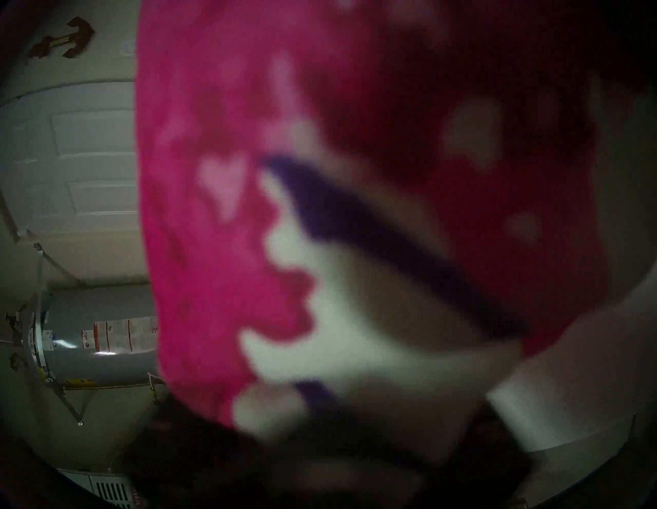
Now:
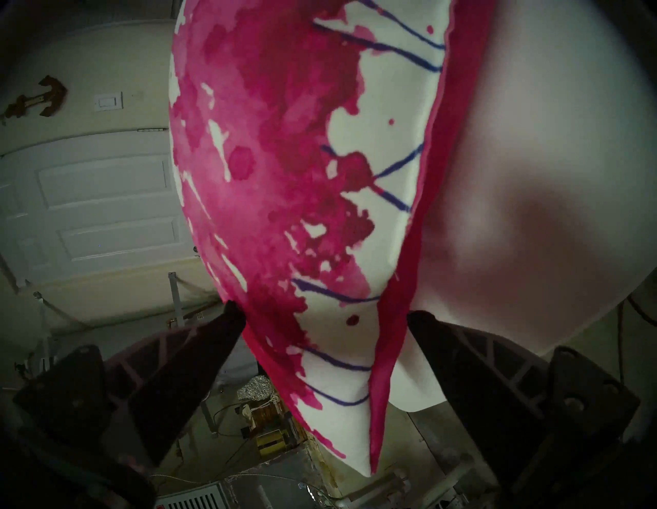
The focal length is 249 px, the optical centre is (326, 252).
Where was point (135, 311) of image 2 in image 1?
[135, 276]
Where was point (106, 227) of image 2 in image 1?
[114, 183]
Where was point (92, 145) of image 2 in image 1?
[111, 93]
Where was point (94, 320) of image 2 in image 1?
[91, 279]
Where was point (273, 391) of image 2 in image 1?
hidden
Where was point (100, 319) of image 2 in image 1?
[97, 279]
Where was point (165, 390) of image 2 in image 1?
on the gripper
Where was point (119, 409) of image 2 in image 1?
on the gripper
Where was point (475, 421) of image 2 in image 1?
on the gripper
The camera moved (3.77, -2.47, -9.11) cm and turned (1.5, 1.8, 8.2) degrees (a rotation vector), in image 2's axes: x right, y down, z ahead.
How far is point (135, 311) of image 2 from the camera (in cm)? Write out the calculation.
Match in image 1: (135, 276)
Lens distortion: too large to triangulate
Depth ≈ 153.8 cm
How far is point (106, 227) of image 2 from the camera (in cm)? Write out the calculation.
Match in image 1: (114, 183)
Lens distortion: too large to triangulate
Depth ≈ 111.1 cm
